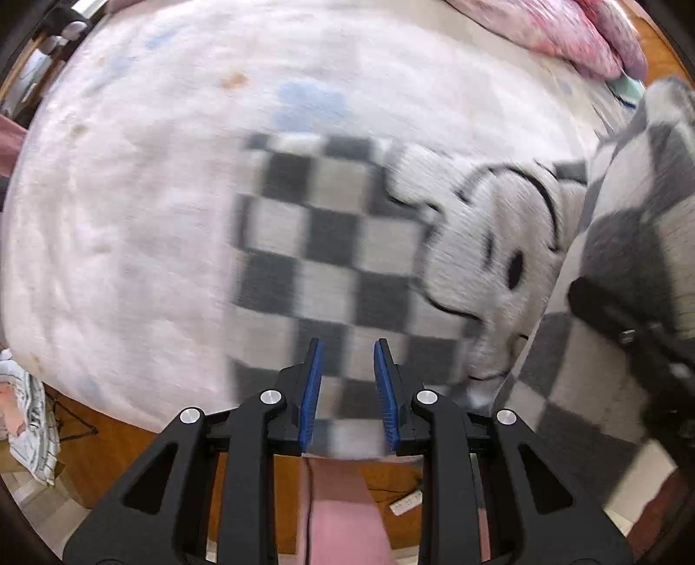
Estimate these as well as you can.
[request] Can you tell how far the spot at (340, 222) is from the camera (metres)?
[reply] Roughly 0.224 metres.
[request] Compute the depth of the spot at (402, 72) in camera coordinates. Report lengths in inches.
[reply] Roughly 10.0 inches.
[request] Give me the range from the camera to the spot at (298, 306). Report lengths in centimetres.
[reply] Roughly 21.9 centimetres.
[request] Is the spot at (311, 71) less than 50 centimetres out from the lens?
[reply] Yes.
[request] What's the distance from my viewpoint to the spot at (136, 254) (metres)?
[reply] Roughly 0.217 metres.
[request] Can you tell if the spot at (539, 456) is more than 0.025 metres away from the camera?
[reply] Yes.
